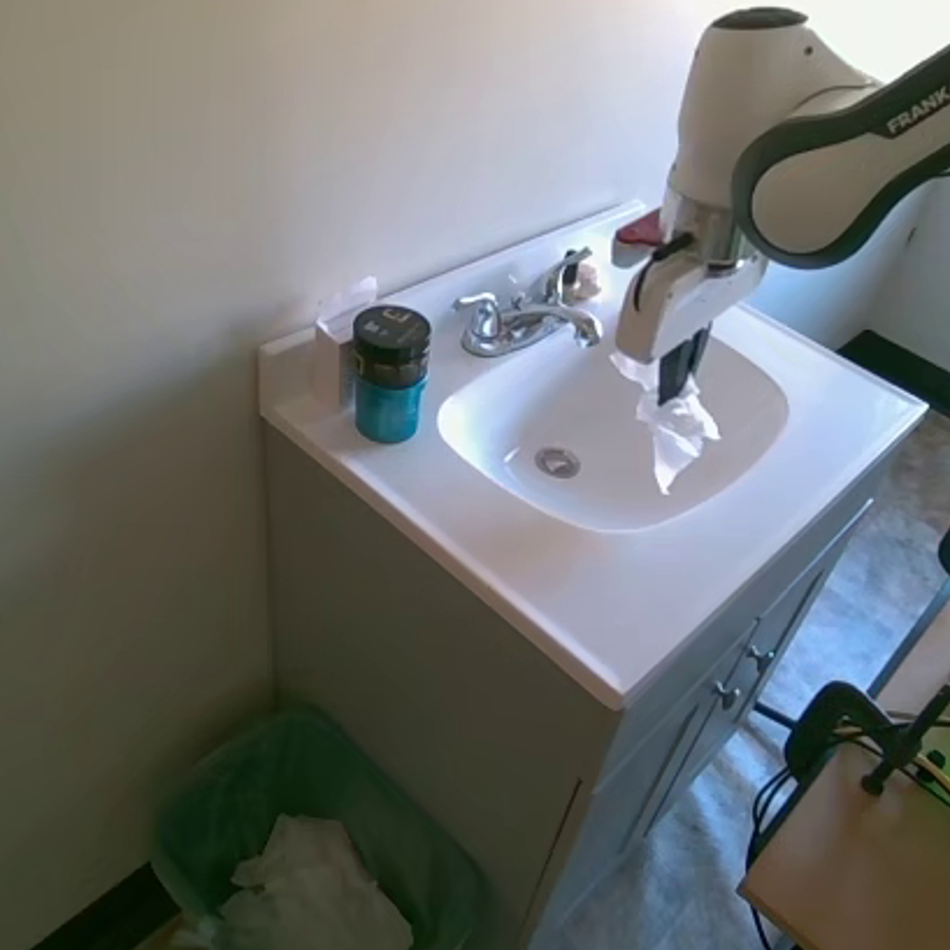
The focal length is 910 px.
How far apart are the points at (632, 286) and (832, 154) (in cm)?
19.5
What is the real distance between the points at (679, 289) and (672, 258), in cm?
2.4
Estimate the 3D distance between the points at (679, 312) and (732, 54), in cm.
19.5
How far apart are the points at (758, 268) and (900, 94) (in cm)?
29.8
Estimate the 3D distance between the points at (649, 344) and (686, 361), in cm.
10.5
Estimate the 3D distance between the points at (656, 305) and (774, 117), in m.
0.157
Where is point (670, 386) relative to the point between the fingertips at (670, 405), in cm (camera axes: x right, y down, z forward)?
-0.5, -1.5, -2.6
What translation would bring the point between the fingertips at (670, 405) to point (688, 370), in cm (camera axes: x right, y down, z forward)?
1.0, -2.9, -3.6
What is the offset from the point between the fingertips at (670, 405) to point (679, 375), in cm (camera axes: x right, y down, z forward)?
0.0, -2.4, -4.5
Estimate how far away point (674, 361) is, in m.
0.829
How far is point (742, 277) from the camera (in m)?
0.818
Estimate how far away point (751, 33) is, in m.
0.633
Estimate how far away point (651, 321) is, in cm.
72.6
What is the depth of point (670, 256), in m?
0.721
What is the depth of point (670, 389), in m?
0.857
